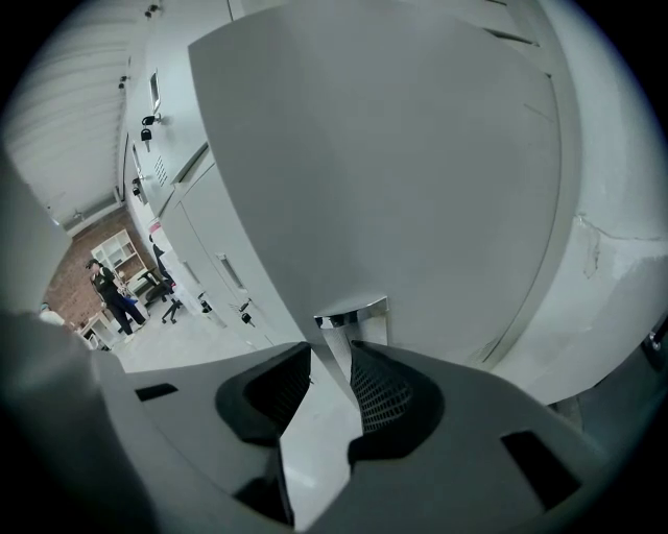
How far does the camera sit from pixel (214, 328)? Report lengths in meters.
1.282 m
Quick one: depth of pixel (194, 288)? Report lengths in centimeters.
122.2 cm
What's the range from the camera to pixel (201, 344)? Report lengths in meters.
1.166 m
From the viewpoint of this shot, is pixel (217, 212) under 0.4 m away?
Yes
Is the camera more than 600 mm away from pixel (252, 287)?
No
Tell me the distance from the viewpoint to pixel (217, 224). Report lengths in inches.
9.7 in
